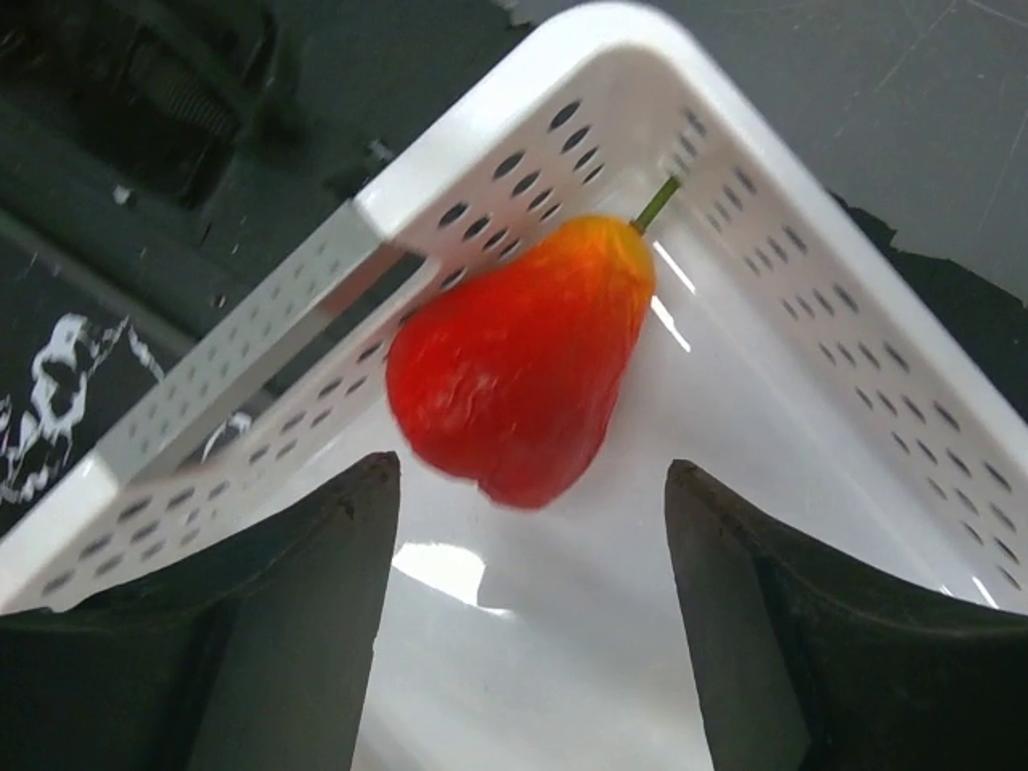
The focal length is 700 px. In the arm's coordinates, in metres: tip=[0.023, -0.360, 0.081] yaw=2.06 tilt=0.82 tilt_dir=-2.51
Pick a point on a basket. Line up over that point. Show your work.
Basket: pixel (805, 384)
Where the gripper would land: (540, 461)
Error right in the image ≈ 0.070 m
Error up in the image ≈ 0.017 m
Image right, in the arm's axes = (cos(yaw), sin(yaw)) = (cos(2.06), sin(2.06)) = (-0.470, 0.883)
Image up, in the arm's axes = (-sin(yaw), cos(yaw)) = (-0.883, -0.470)
Move = error right * image right + error up * image up = 0.070 * (-0.470, 0.883) + 0.017 * (-0.883, -0.470) = (-0.048, 0.054) m
Goal = tip + move = (0.023, -0.360) + (-0.048, 0.054) = (-0.025, -0.306) m
Length of the move = sqrt((-0.048)^2 + 0.054^2) = 0.072 m
Lined up before the move (within 0.02 m)? 0.072 >= 0.02, so no
